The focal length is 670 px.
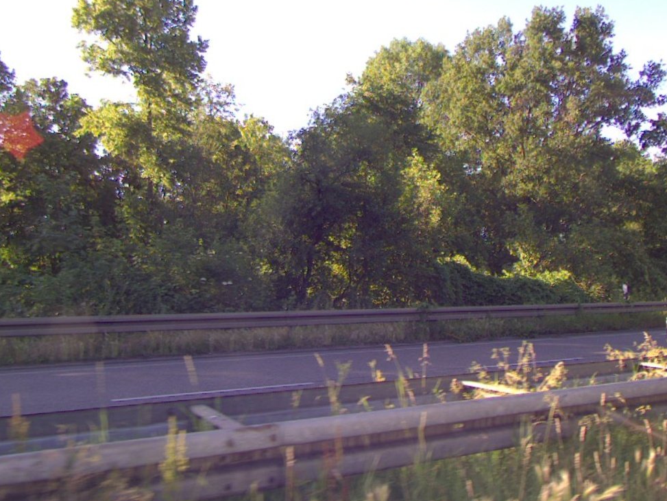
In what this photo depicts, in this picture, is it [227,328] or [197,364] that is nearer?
[197,364]

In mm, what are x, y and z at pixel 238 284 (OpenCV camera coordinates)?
(-2521, 869, 17848)

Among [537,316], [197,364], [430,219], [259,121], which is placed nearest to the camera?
[197,364]

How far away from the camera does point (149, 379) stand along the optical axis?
31.0 feet

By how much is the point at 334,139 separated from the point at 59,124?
3096 cm

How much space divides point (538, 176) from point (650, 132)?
8.31 meters

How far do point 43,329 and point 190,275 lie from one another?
5.06 meters

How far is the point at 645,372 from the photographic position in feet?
18.3

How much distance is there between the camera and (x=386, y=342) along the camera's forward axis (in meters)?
15.1

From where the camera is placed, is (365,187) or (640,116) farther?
(640,116)

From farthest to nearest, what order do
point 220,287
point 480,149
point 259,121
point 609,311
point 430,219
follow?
point 259,121 > point 480,149 > point 430,219 > point 609,311 > point 220,287

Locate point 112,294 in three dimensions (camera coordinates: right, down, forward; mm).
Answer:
(-5292, 995, 15878)

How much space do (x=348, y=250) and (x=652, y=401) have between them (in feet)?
46.4

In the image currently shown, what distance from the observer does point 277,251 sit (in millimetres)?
20416

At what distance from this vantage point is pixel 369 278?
23.9 metres

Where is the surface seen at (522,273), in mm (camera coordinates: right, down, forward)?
(6750, 792, 24515)

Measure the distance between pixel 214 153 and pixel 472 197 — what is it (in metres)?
17.6

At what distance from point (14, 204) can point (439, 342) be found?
40237 mm

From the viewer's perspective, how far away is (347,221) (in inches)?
819

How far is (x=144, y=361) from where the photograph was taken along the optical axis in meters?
11.4

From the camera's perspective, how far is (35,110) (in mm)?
45885

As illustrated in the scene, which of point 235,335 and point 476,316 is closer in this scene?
point 235,335

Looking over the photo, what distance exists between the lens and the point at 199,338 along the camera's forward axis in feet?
43.6
